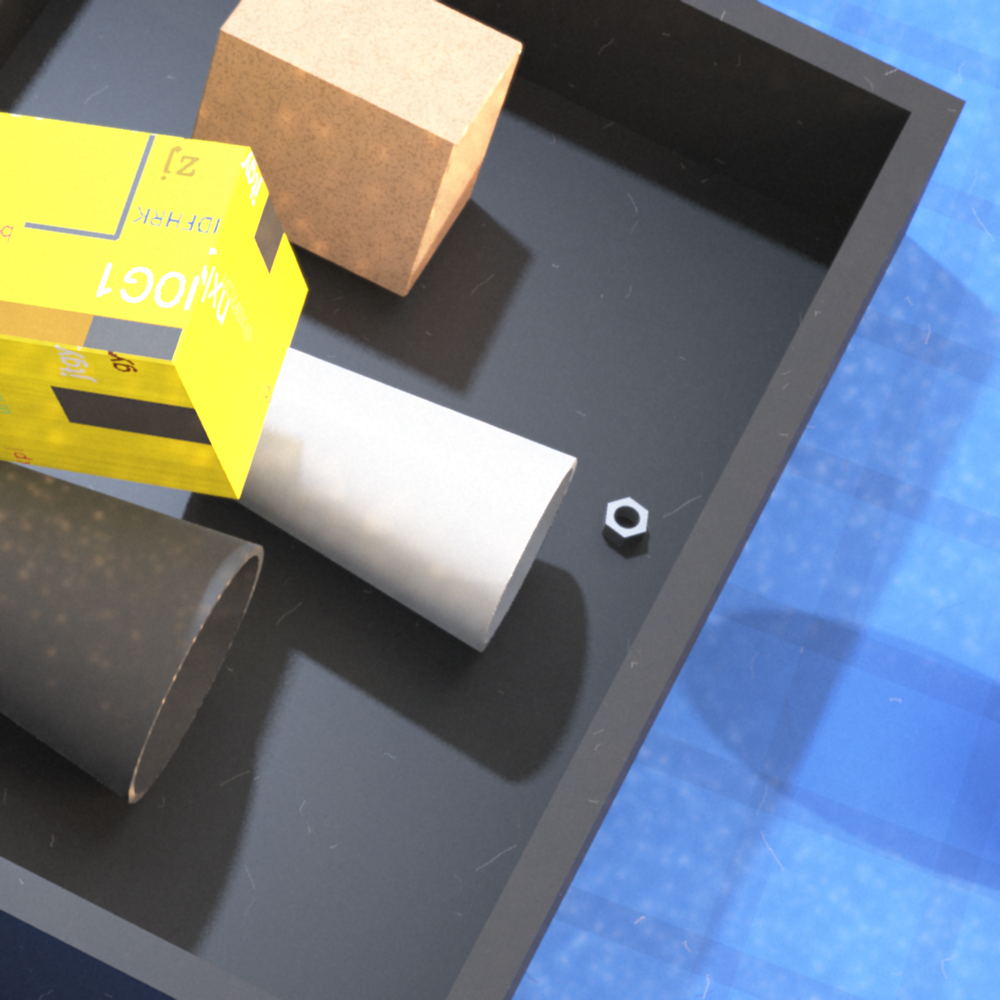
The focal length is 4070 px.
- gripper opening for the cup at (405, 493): 0.06 m
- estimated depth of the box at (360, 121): 1.26 m
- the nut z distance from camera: 1.28 m
